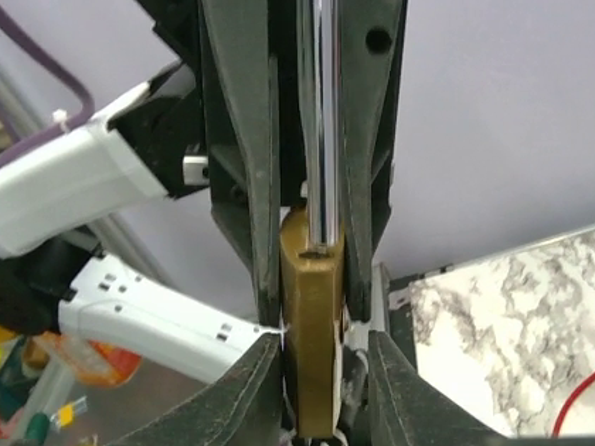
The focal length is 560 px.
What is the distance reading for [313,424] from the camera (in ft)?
0.423

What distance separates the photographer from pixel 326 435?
0.130 meters

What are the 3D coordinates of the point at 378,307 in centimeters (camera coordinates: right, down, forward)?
(10.5, 11.0, 70.6)

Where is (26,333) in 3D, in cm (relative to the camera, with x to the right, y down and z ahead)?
(-22.5, 9.3, 47.5)

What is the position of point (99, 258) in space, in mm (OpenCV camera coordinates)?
(-167, 31, 489)

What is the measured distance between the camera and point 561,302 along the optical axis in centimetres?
58.2

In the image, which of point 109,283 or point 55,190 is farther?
point 109,283

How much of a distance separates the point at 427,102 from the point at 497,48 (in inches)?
3.63

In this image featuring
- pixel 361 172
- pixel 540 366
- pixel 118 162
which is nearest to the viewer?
pixel 361 172

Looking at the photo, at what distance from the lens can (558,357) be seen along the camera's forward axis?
0.530 meters

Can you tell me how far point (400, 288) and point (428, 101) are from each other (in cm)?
24.8

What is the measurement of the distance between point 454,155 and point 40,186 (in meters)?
0.459

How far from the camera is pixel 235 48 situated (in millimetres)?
162

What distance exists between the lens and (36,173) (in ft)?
1.217

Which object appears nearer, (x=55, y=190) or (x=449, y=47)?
(x=55, y=190)

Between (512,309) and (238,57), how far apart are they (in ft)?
1.753

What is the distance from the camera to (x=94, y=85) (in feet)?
2.136

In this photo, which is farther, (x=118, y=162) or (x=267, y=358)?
(x=118, y=162)

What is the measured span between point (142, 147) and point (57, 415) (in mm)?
637

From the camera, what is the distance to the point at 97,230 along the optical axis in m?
0.728

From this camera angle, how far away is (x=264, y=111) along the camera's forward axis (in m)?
0.157

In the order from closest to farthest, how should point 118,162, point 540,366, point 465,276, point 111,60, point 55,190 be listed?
point 118,162 → point 55,190 → point 540,366 → point 111,60 → point 465,276

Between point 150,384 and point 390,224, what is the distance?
0.398m
